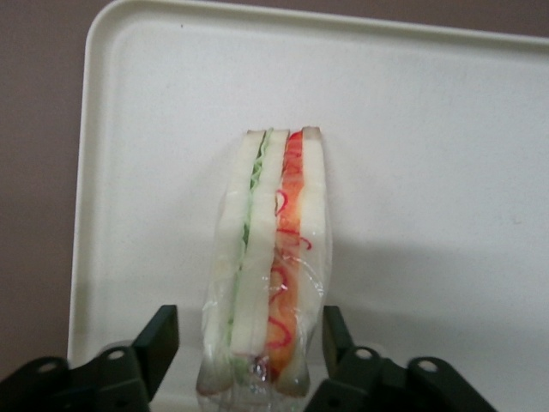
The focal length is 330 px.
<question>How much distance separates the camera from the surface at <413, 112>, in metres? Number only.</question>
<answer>0.207</answer>
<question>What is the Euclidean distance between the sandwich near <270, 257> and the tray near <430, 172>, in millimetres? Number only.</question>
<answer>130</answer>
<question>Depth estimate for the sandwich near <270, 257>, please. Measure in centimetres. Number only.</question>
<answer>13.9</answer>
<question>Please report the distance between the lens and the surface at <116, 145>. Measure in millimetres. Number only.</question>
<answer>213</answer>
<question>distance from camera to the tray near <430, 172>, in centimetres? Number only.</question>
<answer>21.0</answer>
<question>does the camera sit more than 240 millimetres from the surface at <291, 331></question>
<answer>no</answer>
